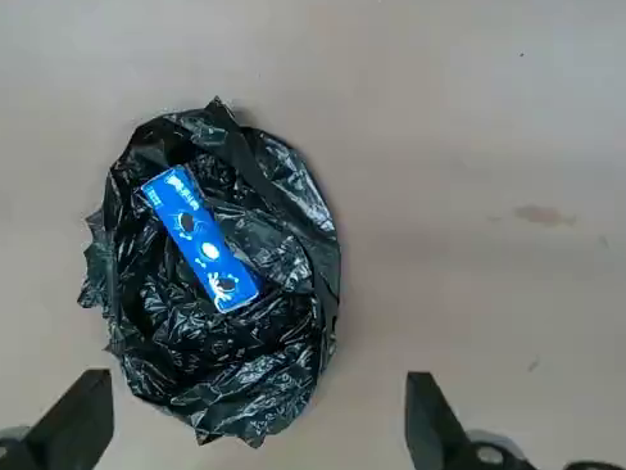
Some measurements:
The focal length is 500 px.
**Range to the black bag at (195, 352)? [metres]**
Its depth is about 0.654m.

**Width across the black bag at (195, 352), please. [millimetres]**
Probably around 325mm.

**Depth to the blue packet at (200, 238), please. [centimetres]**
The camera is 56.4cm from the blue packet at (200, 238).

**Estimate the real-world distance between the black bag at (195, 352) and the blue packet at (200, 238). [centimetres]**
About 18.0cm, straight-line.

